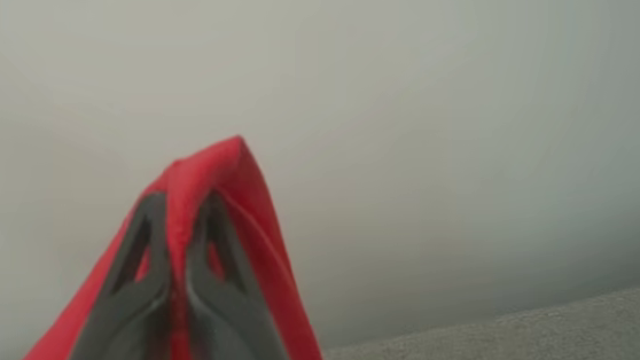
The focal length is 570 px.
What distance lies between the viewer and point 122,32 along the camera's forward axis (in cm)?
31.2

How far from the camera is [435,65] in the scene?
0.360 meters

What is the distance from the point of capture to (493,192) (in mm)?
431

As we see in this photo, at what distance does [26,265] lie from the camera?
41.7 cm

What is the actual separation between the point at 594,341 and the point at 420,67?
0.170 m

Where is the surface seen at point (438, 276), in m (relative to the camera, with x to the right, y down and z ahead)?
(0.090, 0.076, 0.477)

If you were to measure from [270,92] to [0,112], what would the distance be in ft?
0.576

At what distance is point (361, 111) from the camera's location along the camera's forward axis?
0.373 m

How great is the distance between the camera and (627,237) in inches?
18.68

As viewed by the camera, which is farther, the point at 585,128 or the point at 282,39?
the point at 585,128

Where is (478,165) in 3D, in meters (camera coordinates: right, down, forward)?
(0.105, -0.010, 0.414)

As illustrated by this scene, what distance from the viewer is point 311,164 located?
15.50 inches

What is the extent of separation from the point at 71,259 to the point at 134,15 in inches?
8.40

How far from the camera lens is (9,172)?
0.360m

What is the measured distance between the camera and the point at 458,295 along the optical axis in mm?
492

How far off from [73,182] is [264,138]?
0.139 metres

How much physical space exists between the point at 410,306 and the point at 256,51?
0.872ft

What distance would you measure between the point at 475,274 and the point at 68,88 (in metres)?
0.340

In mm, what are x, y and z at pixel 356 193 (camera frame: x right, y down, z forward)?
(24, 9, 415)

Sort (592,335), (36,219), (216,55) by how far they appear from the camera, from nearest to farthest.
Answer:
(592,335), (216,55), (36,219)

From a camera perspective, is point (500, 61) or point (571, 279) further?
point (571, 279)

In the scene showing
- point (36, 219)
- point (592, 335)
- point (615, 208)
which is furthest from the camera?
point (615, 208)

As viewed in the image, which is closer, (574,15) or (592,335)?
(592,335)
